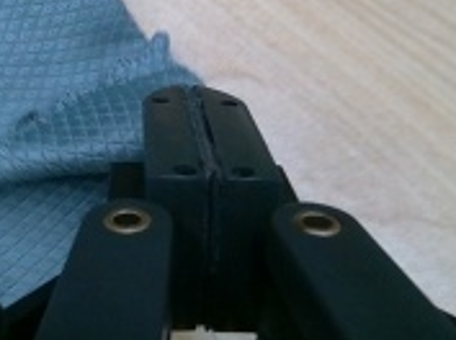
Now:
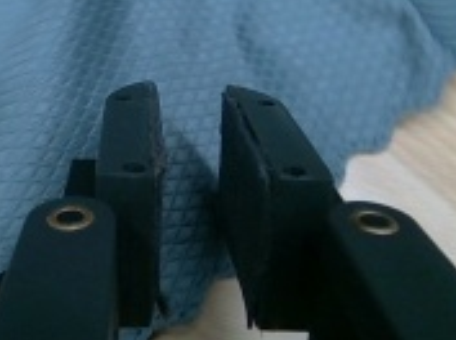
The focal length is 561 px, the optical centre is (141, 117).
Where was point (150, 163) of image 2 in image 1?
on the gripper
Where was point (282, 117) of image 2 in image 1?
on the gripper
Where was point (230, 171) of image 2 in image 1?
on the gripper
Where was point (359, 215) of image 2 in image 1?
on the gripper
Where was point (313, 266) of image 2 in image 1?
on the gripper
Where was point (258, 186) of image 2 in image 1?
on the gripper
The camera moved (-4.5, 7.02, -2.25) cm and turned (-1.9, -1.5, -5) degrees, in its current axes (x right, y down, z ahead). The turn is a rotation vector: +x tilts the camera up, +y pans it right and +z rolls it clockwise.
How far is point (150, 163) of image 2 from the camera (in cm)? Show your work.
Same point in image 1: it moves with the camera, so can't triangulate
Depth by eye ≈ 7.7 cm
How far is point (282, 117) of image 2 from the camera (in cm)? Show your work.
Same point in image 1: it moves with the camera, so can't triangulate
Depth by eye ≈ 8.9 cm
